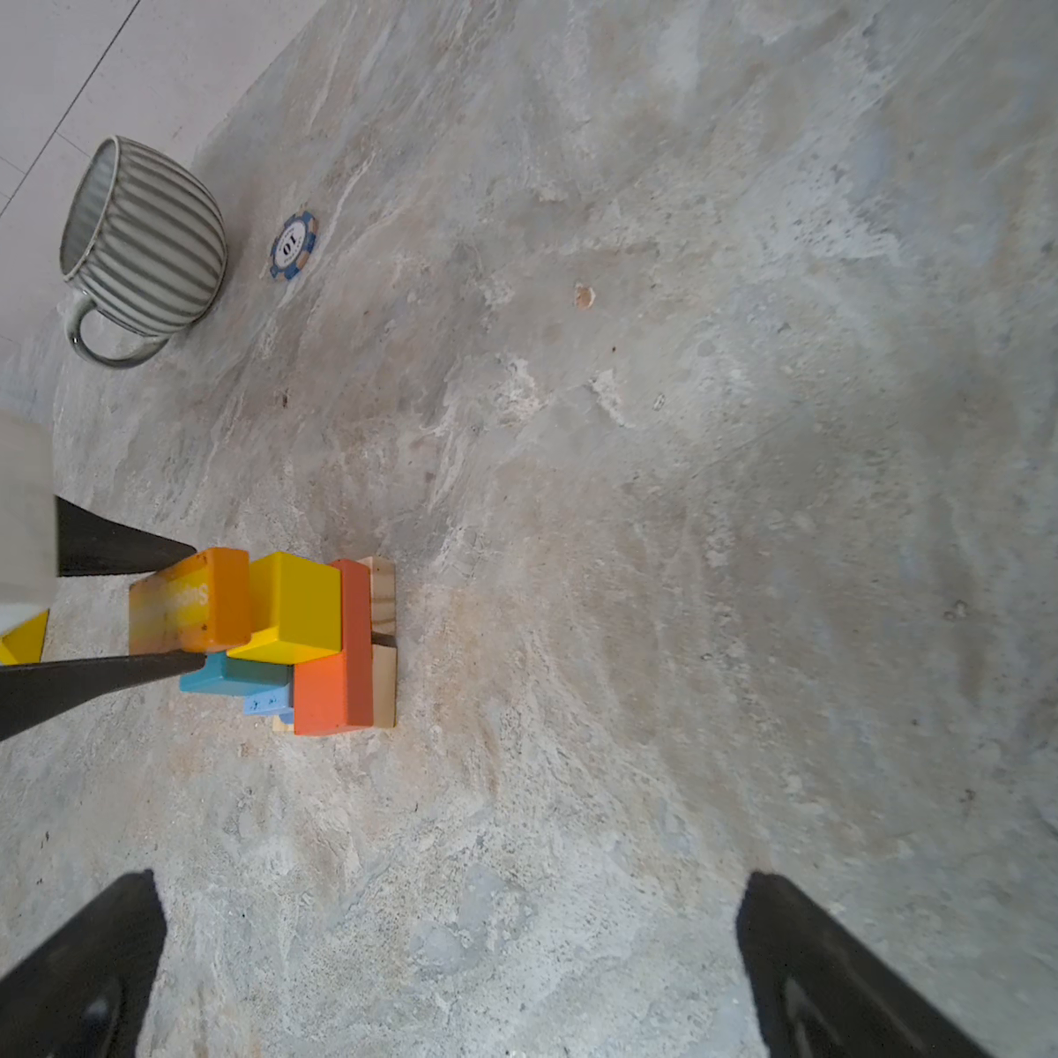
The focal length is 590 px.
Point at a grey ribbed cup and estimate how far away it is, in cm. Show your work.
Position in the image: (142, 239)
Endpoints: (63, 231), (220, 292)
Span in pixels = √((220 - 63)² + (292 - 231)²) = 168 px
True span ≈ 10.9 cm
Distance = focal length × true span / span in pixels = 590 × 10.9 / 168 = 38.3 cm
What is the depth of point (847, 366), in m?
0.162
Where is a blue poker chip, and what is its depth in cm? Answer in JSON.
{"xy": [294, 245], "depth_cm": 35.2}
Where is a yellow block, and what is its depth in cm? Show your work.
Position in the image: (294, 605)
Endpoints: (252, 605), (341, 615)
Span in pixels = √((341 - 252)² + (615 - 605)²) = 90 px
True span ≈ 3.3 cm
Distance = focal length × true span / span in pixels = 590 × 3.3 / 90 = 21.6 cm
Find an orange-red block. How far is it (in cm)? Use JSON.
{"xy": [331, 686], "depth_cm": 21.9}
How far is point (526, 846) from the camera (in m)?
0.192
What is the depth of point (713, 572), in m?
0.174
